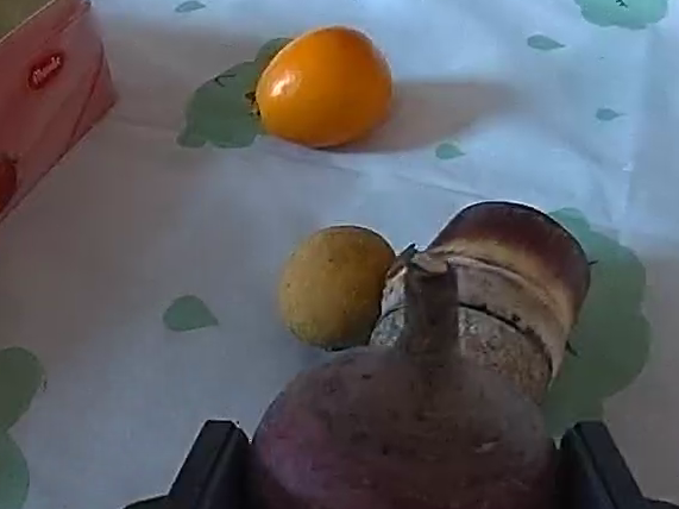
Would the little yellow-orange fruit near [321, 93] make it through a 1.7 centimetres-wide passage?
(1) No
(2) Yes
(1) No
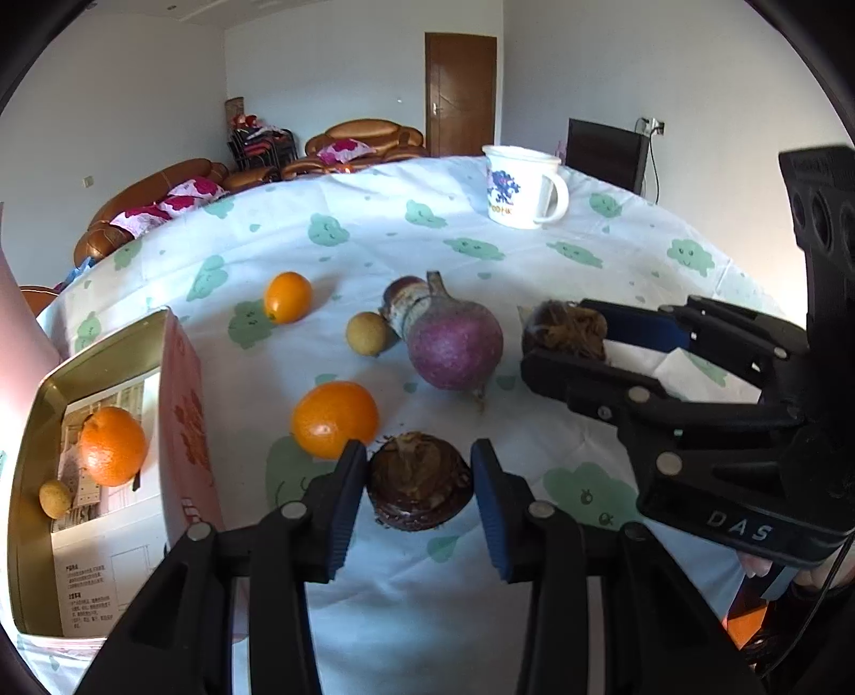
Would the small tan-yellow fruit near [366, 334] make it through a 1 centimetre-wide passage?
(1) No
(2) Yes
(1) No
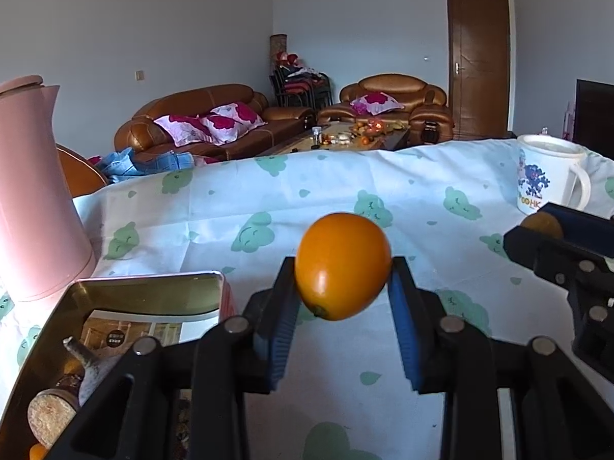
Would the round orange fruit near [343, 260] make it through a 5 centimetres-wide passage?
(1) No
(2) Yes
(2) Yes
